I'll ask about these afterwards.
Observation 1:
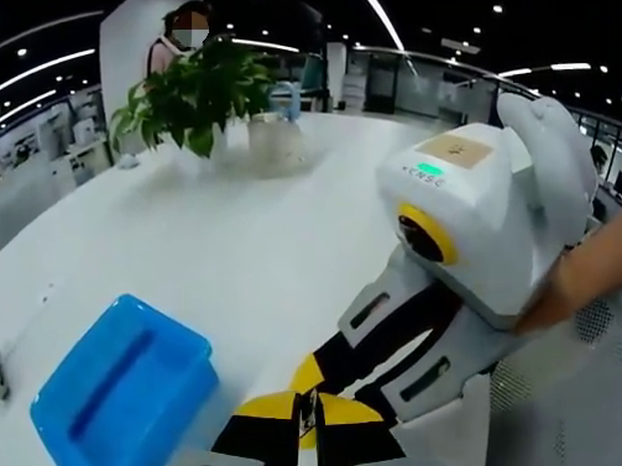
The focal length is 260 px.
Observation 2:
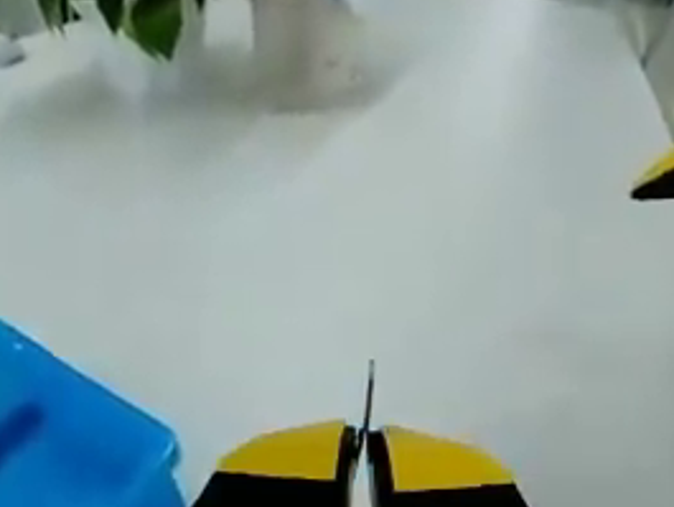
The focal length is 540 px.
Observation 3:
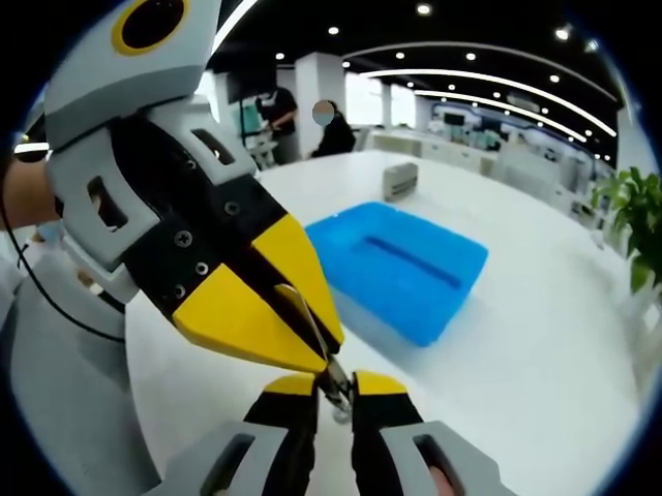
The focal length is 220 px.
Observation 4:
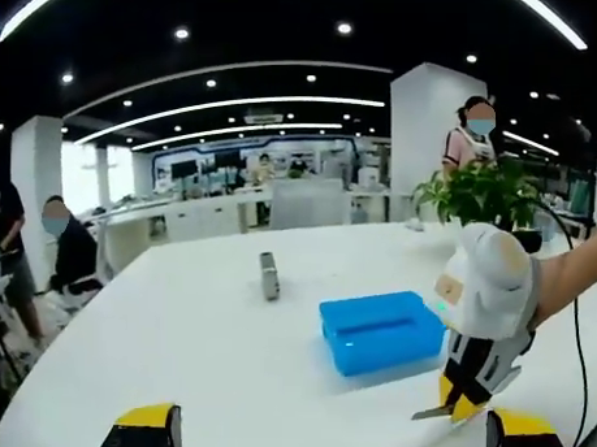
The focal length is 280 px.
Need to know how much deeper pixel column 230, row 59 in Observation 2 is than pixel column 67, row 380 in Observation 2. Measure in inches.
20.5 inches

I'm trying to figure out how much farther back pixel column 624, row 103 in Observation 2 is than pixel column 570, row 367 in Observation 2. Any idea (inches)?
13.2 inches

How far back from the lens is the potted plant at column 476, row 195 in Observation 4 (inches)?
23.8 inches

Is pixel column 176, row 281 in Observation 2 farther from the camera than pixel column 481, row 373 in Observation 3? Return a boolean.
True

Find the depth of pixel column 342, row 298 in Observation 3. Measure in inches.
8.9 inches

